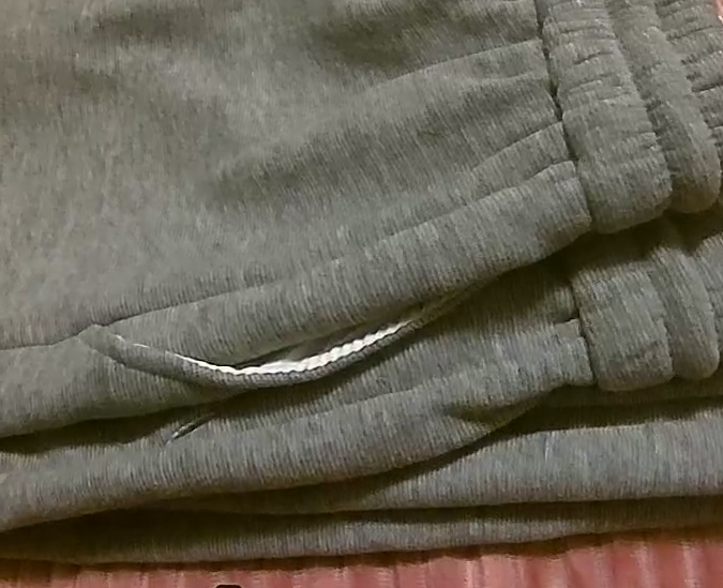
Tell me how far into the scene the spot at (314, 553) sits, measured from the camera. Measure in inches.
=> About 8.5 inches
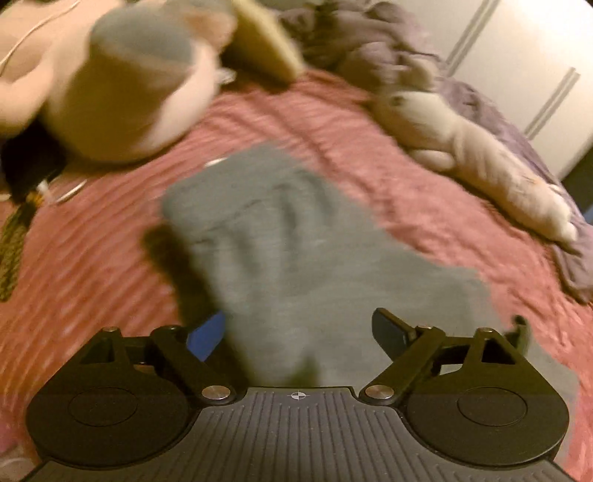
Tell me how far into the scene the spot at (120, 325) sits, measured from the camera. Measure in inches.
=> About 6.5 inches
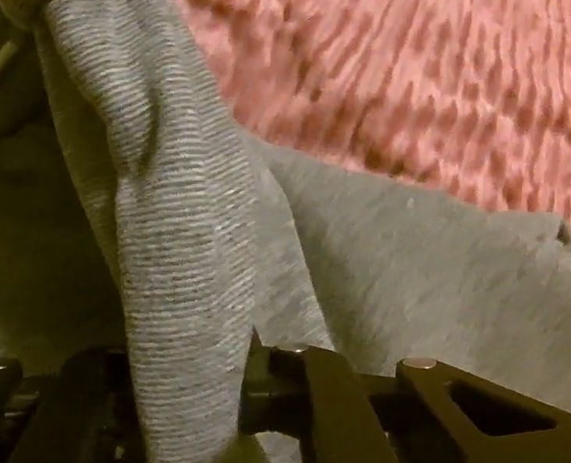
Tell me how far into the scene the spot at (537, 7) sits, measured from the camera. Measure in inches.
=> About 14.7 inches
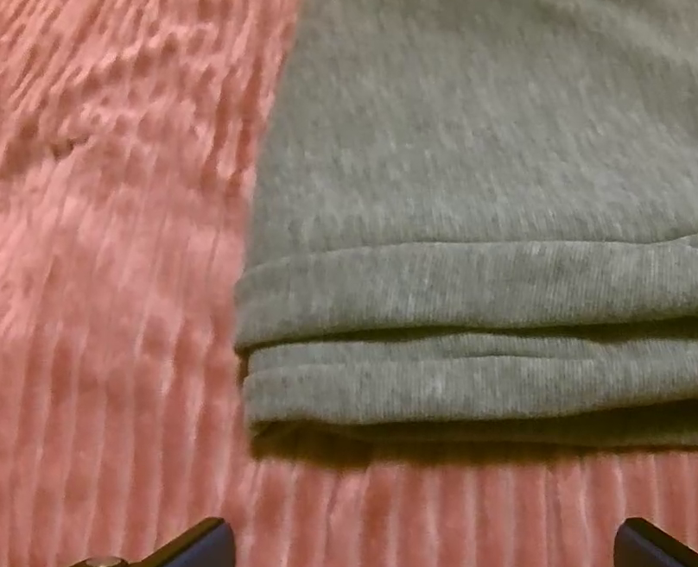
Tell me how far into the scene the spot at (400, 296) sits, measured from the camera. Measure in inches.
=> About 7.3 inches
